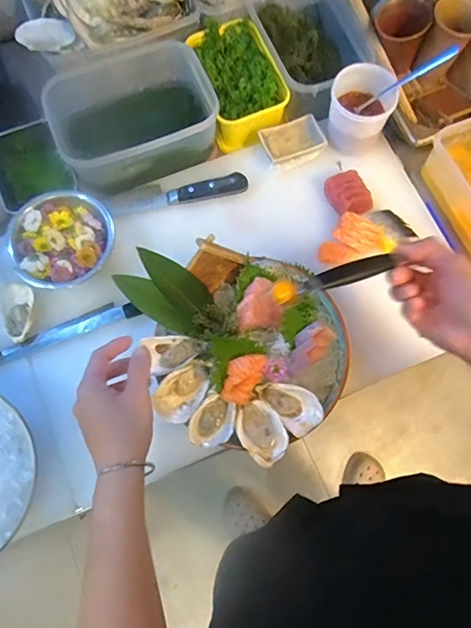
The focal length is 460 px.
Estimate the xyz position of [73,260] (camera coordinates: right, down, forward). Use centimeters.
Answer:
(-21.7, -7.1, 62.1)

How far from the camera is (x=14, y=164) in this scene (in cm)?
68.6

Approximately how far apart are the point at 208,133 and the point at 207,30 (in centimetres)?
16.7

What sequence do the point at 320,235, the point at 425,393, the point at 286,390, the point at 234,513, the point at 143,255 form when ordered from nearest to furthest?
the point at 143,255 < the point at 286,390 < the point at 320,235 < the point at 234,513 < the point at 425,393

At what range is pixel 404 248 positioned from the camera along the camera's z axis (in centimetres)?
46.6

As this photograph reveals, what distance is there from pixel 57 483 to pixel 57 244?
308 millimetres

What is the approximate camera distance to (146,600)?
385 millimetres

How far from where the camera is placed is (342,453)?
1.426 m

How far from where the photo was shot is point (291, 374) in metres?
0.536

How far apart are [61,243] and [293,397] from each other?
14.58 inches

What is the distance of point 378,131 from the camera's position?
2.192 ft

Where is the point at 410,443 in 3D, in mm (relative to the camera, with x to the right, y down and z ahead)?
(573, 424, 1497)

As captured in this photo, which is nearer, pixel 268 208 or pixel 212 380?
pixel 212 380

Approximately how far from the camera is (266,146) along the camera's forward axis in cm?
68.3

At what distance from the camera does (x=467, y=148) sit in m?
0.692

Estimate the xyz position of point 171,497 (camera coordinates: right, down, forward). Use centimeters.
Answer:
(-19.4, 55.8, 139.4)

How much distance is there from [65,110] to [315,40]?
0.405 m

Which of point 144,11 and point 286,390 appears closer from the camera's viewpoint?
point 286,390

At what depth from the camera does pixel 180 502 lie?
4.581 ft

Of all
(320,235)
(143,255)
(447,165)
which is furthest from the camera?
(320,235)

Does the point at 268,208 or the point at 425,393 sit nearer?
the point at 268,208

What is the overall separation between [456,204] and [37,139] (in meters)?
0.640

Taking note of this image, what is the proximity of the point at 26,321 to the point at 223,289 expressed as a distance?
0.271m
